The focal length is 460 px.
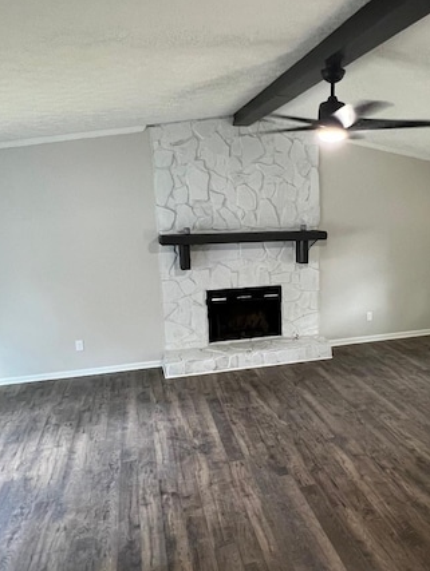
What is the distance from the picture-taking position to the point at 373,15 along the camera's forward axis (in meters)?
2.08

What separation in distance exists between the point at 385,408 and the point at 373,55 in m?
3.03

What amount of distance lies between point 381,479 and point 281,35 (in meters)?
2.93

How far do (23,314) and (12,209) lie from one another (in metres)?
1.13

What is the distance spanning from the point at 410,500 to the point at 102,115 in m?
4.00

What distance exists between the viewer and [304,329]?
5.98 meters

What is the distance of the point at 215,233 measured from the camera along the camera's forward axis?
18.0 feet

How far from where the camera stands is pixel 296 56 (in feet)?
9.79

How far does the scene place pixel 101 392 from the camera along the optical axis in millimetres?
5142

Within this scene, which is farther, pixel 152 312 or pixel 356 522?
pixel 152 312

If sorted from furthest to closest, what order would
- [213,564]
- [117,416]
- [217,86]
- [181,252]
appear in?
[181,252] → [117,416] → [217,86] → [213,564]

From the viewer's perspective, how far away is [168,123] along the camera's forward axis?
5.39 meters

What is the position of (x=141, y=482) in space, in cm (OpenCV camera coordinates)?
(-49, 140, 343)

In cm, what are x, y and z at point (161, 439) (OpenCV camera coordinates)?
(-41, 129, 402)

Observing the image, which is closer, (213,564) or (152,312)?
(213,564)

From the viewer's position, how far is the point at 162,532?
113 inches

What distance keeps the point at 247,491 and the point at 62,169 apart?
12.6ft

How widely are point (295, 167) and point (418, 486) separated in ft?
12.8

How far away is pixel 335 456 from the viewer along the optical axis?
3473 mm

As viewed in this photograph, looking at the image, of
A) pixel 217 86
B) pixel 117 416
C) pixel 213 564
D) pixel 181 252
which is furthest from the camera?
pixel 181 252

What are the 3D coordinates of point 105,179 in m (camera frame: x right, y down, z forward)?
(-1.15, -1.16, 5.37)

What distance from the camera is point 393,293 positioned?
6.15 metres

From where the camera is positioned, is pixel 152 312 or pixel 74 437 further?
pixel 152 312
